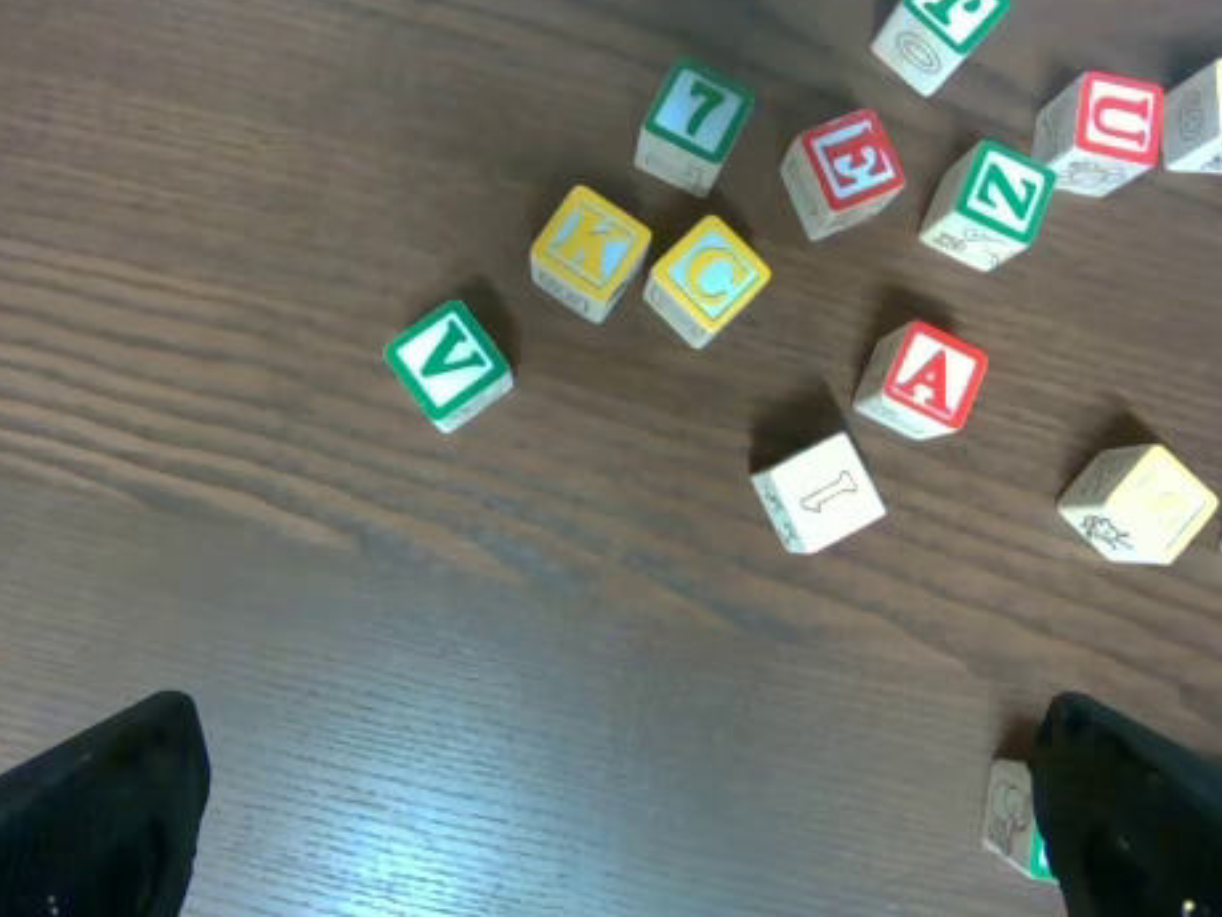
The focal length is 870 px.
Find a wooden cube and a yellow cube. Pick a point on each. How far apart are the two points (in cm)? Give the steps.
Wooden cube: at (1140, 506), depth: about 28.5 cm
Yellow cube: at (707, 277), depth: about 28.3 cm
Offset in the image plane: about 16.3 cm
Depth offset = 28.5 - 28.3 = 0.2 cm
Distance = sqrt(offset in the image plane^2 + depth offset^2) = sqrt(16.3^2 + 0.2^2) = 16.3 cm
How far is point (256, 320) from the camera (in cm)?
30.2
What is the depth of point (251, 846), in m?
0.28
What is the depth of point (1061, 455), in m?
0.32
